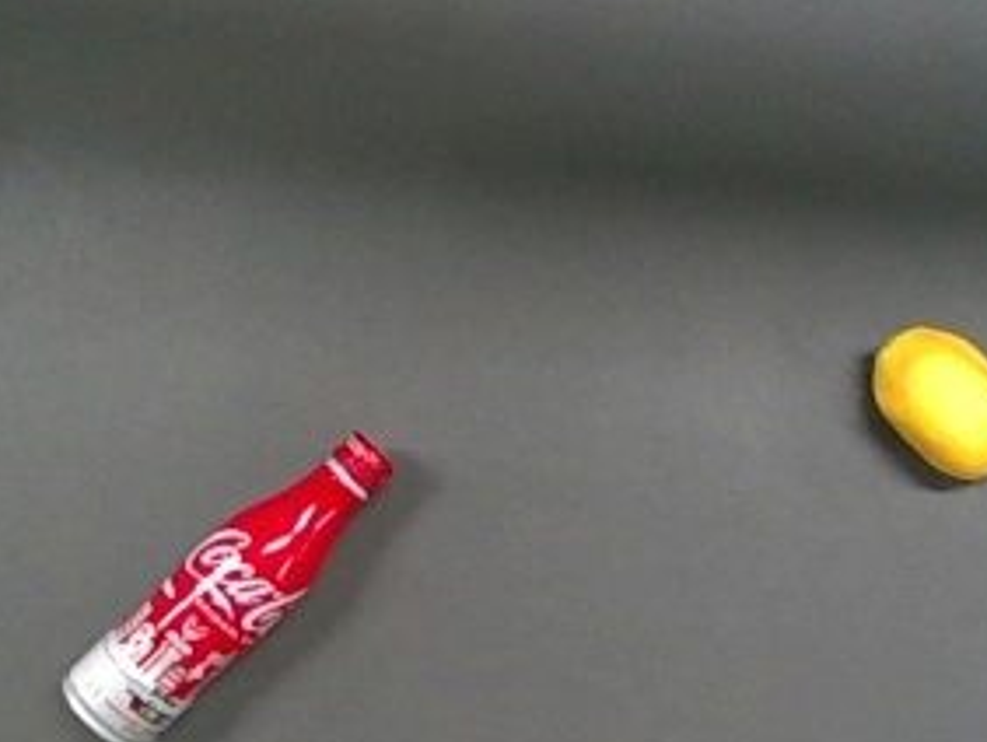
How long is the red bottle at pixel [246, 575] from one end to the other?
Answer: 19.7cm.
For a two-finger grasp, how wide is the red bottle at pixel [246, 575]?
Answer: 5.3cm.
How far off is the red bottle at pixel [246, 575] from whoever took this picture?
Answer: 65.6cm.
